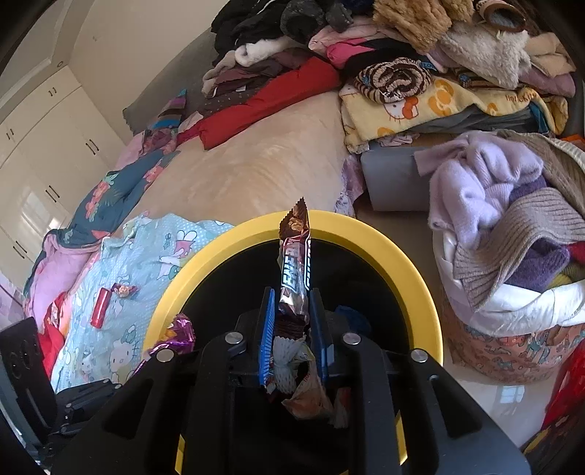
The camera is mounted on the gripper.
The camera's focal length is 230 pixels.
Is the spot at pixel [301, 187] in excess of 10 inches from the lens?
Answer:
yes
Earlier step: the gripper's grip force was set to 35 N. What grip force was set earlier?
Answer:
35 N
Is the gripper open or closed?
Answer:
Mostly closed
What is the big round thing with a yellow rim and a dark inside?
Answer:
It is an open basket or bin.
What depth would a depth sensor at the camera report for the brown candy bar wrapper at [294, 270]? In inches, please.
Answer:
4.9
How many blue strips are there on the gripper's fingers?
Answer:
Two
